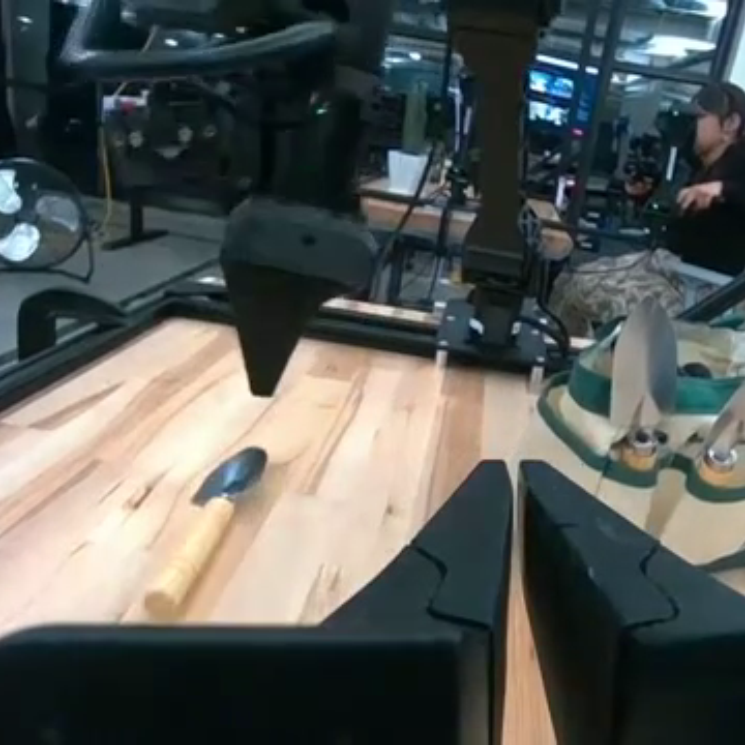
Q1. Suppose someone pokes the outer handle seen at (x=164, y=599) so it slides left in the picture; does it go away from the centre or toward the centre of the frame?
A) toward the centre
B) away from the centre
A1. B

Q2. Which vertical rule-of-thirds line is the bag seen at (x=706, y=510) nearer to: left or right?
A) right
B) left
A2. A

Q3. If you cut the picture in two and binned the half with the outer handle seen at (x=164, y=599), which half, left or right, did you bin?
A) left
B) right
A3. A

